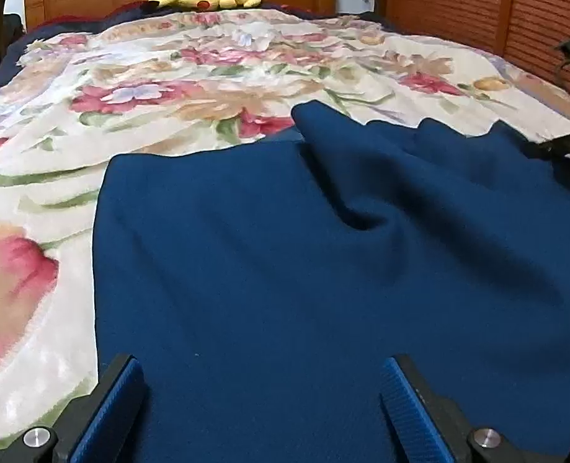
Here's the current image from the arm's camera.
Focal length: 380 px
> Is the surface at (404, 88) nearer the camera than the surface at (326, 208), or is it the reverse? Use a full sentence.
In the depth comparison of the surface at (404, 88) and the surface at (326, 208), the closer one is the surface at (326, 208).
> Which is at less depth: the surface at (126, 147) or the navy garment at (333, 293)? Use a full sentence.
Weighing the surface at (126, 147) against the navy garment at (333, 293) for camera distance, the nearer is the navy garment at (333, 293).
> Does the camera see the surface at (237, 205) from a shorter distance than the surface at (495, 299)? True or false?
false
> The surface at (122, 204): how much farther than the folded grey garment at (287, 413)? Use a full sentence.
This image doesn't seem to have a folded grey garment in it.
